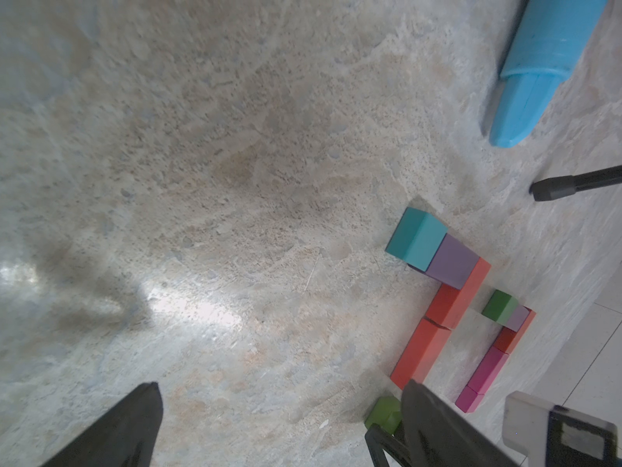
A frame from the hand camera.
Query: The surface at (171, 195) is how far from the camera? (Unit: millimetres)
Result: 92mm
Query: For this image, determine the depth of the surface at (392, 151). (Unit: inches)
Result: 5.9in
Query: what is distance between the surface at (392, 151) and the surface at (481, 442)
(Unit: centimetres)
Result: 12.1cm
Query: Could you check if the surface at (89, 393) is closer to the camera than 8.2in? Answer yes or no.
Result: yes
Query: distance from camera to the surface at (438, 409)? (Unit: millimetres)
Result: 76mm
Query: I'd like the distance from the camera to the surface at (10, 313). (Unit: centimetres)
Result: 7.4cm
